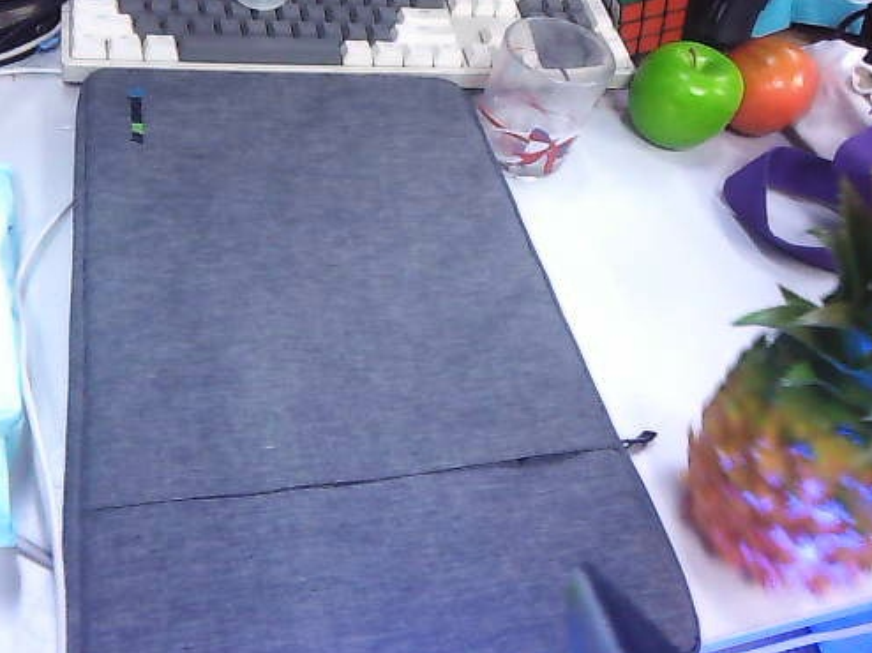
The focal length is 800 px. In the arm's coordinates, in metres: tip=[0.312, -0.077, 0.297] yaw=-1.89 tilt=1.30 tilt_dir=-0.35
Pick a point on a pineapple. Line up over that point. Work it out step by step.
Pineapple: pixel (788, 454)
Where the gripper would land: below the image
Error right in the image ≈ 0.231 m
Error up in the image ≈ 0.151 m
Image right, in the arm's axes = (cos(yaw), sin(yaw)) = (cos(-1.89), sin(-1.89)) = (-0.314, -0.949)
Image up, in the arm's axes = (-sin(yaw), cos(yaw)) = (0.949, -0.314)
Move = error right · image right + error up · image up = 0.231 · (-0.314, -0.949) + 0.151 · (0.949, -0.314) = (0.071, -0.267) m
Goal = tip + move = (0.312, -0.077) + (0.071, -0.267) = (0.383, -0.344) m
Distance to move = √(0.071² + (-0.267)²) = 0.276 m
Lined up already (within 0.02 m)? 0.276 ≥ 0.02, so no
